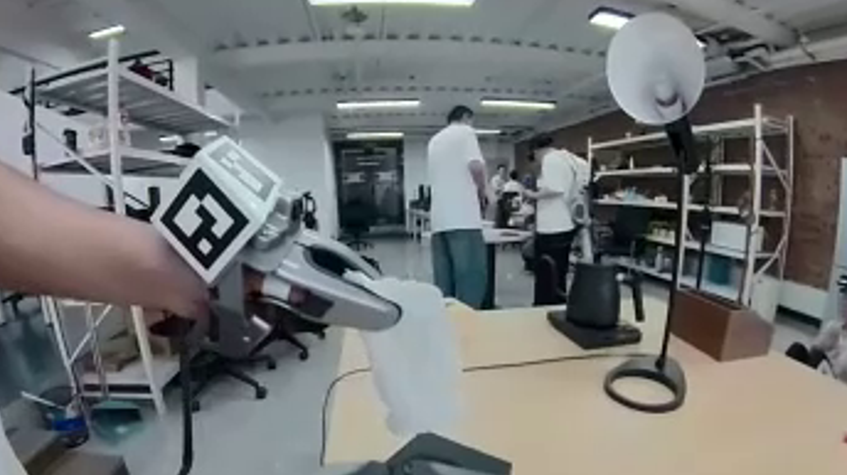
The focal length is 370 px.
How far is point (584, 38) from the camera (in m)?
3.521
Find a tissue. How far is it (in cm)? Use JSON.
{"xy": [414, 363], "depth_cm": 31.1}
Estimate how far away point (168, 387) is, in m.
2.059
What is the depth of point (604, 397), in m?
0.581
